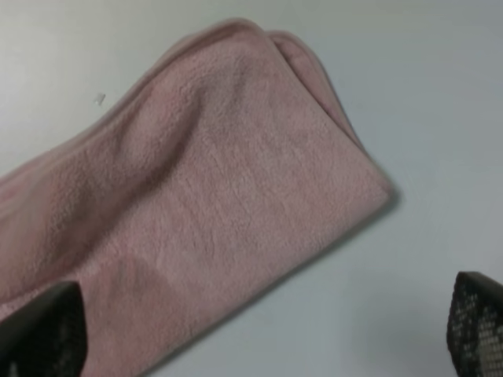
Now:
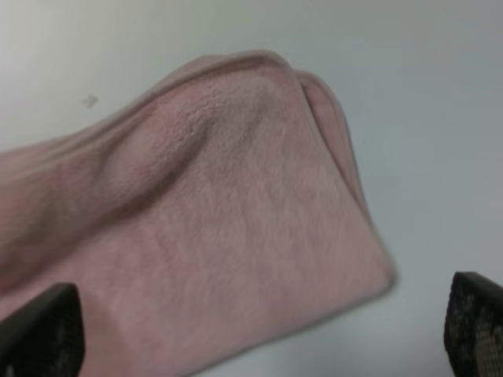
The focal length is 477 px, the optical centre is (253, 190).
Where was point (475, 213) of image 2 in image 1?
[459, 122]
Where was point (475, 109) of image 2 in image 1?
[439, 29]
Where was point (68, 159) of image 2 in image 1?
[91, 144]
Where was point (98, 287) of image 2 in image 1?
[141, 251]
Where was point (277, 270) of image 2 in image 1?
[288, 207]
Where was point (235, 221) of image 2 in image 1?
[243, 173]
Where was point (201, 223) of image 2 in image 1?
[215, 181]
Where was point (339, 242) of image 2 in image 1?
[336, 170]
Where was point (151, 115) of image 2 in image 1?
[150, 95]
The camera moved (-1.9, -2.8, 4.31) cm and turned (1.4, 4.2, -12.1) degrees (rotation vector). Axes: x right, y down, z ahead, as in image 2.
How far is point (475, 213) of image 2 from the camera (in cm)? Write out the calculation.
Same point in image 1: (459, 122)
Lens distortion: small
Corrected for the turn = (459, 122) rotated by (-1.4, -4.2, 12.1) degrees = (427, 175)
Shift in x = 427 - 475 = -48 px
Pixels from centre = 427 - 253 = 174 px
Depth = (focal length · move right - pixels from centre · move ahead) / shift = (477 · (-1.9) - 174 · 4.31) / (-48) = (-906.3 - 749.94) / (-48) = -1656.24 / (-48) = 34.5 cm
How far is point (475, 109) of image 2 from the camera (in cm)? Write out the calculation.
Same point in image 1: (439, 29)
Lens distortion: small
Corrected for the turn = (439, 29) rotated by (-1.4, -4.2, 12.1) degrees = (426, 83)
Shift in x = 426 - 475 = -49 px
Pixels from centre = 426 - 253 = 173 px
Depth = (focal length · move right - pixels from centre · move ahead) / shift = (477 · (-1.9) - 173 · 4.31) / (-49) = (-906.3 - 745.63) / (-49) = -1651.93 / (-49) = 33.7 cm
